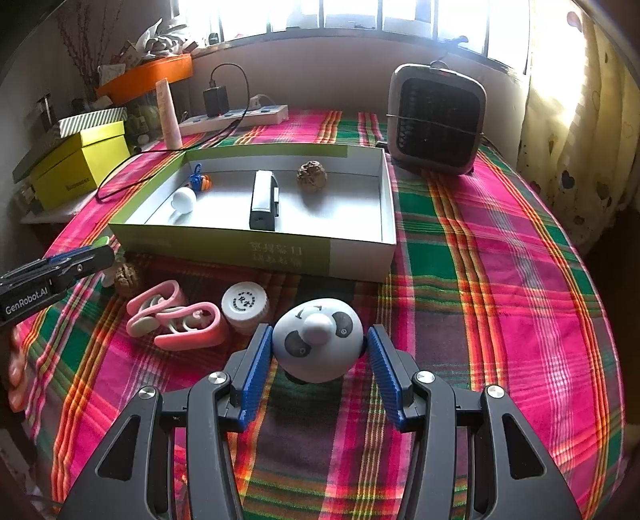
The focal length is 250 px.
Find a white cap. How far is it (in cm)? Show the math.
Position in the image: (245, 302)
Endpoints: (228, 321), (264, 289)
Size in pixels = √((264 − 228)² + (321 − 289)²) = 48 px
Physical size ≈ 2.7 cm
Depth = focal length × physical size / size in pixels = 250 × 2.7 / 48 = 14.1 cm
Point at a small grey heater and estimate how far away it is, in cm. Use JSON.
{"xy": [436, 120], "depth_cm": 21.7}
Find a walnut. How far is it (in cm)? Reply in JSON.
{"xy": [128, 276], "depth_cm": 14.2}
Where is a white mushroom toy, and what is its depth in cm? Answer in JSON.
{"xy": [183, 198], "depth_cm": 20.2}
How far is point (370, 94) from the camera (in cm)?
47.9
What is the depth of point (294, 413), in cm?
10.8
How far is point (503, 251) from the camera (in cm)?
17.6
